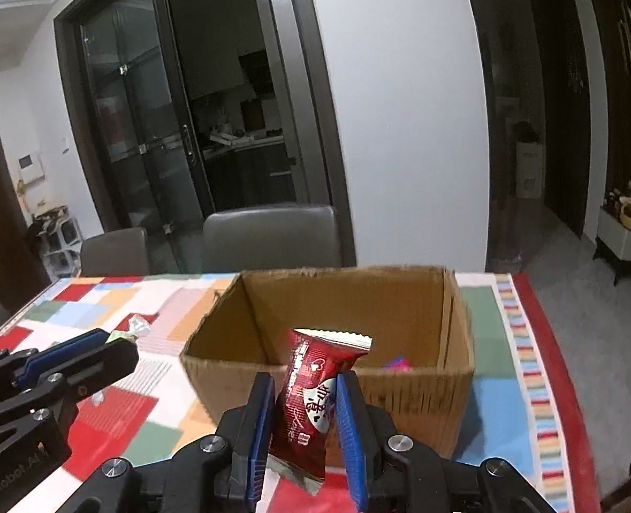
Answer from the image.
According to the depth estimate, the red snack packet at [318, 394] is 11.3 centimeters from the camera.
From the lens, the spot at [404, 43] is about 101.3 centimeters away.
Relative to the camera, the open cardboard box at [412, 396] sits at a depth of 20.5 centimeters.
